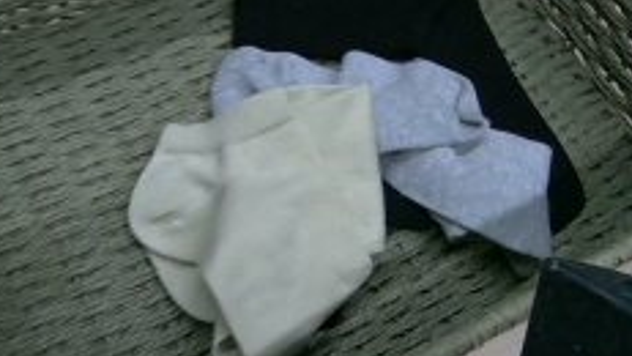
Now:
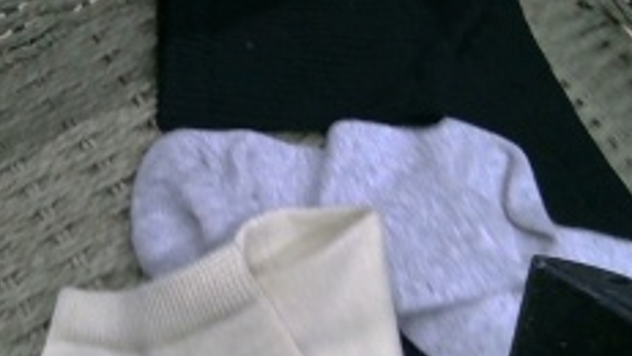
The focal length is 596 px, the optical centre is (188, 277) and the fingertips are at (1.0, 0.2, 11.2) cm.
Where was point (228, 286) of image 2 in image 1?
[277, 109]
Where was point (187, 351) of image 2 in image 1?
[248, 148]
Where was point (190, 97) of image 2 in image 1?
[255, 28]
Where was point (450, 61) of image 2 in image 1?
[426, 26]
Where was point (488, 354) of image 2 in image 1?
[436, 186]
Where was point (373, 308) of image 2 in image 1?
[363, 138]
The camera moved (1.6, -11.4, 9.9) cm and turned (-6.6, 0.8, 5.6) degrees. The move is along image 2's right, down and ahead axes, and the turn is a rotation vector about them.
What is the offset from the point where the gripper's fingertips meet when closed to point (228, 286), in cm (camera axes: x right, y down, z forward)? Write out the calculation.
Match in image 1: (277, 109)
Lens distortion: small
Without the rotation = (277, 109) rotated by (6.6, -0.8, -5.6) degrees = (251, 25)
Shift in y = 25 - 286 = -261 px
Pixels from centre = 25 - 277 = -252 px
Depth = (focal length · move down - pixels from centre · move ahead) / shift = (596 · (-11.4) - (-252) · 9.9) / (-261) = (-6794.4 - (-2494.8)) / (-261) = -4299.6 / (-261) = 16.5 cm
Right of the camera = (x - centre x) · depth / focal length = (228 - 188) · 16.5 / 596 = 1.1 cm
Down from the camera = (y - centre y) · depth / focal length = (286 - 277) · 16.5 / 596 = 0.2 cm
From the fingertips = (right, down, depth) - fingertips = (1.1, 0.2, 16.5) - (1.0, 0.2, 11.2) = (0.1, 0.0, 5.3) cm
Would the fingertips close on that exact spot? no
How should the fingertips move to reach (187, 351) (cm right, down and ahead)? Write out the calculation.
Match in image 1: (248, 148)
Lens distortion: small
Without the rotation = (248, 148) rotated by (6.6, -0.8, -5.6) degrees = (225, 69)
Shift in y = 69 - 351 = -282 px
Pixels from centre = 69 - 277 = -208 px
Depth = (focal length · move down - pixels from centre · move ahead) / shift = (596 · (-11.4) - (-208) · 9.9) / (-282) = (-6794.4 - (-2059.2)) / (-282) = -4735.2 / (-282) = 16.8 cm
Right of the camera = (x - centre x) · depth / focal length = (187 - 188) · 16.8 / 596 = 0.0 cm
Down from the camera = (y - centre y) · depth / focal length = (351 - 277) · 16.8 / 596 = 2.1 cm
From the fingertips = (right, down, depth) - fingertips = (0.0, 2.1, 16.8) - (1.0, 0.2, 11.2) = (-1.0, 1.9, 5.6) cm
Would the fingertips close on that exact spot? no
